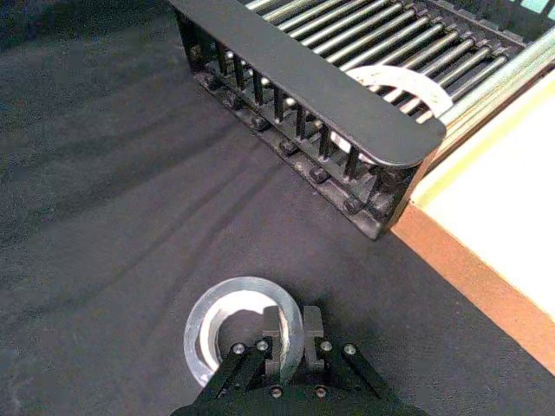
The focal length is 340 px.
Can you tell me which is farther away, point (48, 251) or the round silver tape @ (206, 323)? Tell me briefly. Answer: Point (48, 251) is further.
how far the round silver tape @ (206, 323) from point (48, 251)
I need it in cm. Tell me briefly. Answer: Around 12.2 centimeters, point to point.
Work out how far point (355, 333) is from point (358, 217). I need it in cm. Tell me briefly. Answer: approx 7.1 centimeters
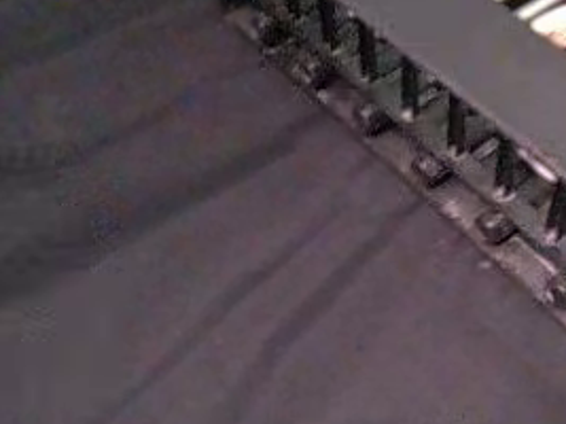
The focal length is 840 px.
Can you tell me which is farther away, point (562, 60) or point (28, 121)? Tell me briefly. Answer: Point (28, 121) is further.
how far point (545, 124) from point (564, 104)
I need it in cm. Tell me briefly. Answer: Around 0.8 centimeters, point to point.
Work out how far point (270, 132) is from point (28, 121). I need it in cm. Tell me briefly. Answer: approx 9.5 centimeters
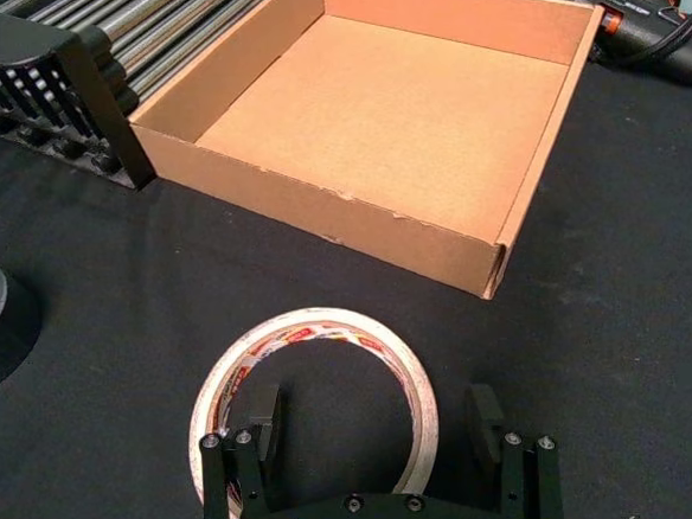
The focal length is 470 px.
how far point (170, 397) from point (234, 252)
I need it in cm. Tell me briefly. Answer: Around 7.5 centimeters, point to point.
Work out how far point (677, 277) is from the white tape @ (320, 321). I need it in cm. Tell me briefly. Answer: approx 16.1 centimeters
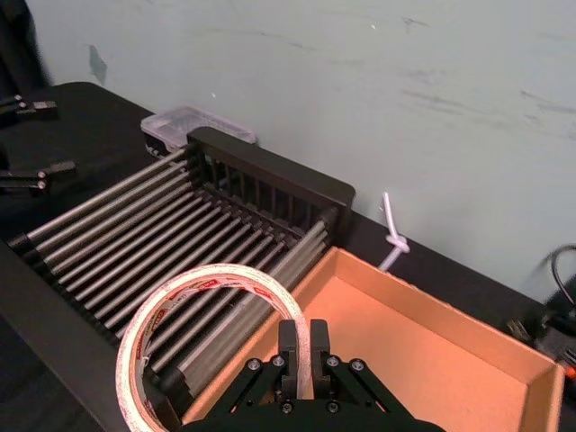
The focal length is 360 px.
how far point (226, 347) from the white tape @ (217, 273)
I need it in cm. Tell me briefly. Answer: Around 8.7 centimeters, point to point.
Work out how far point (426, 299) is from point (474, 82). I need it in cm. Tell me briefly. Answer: approx 18.7 centimeters
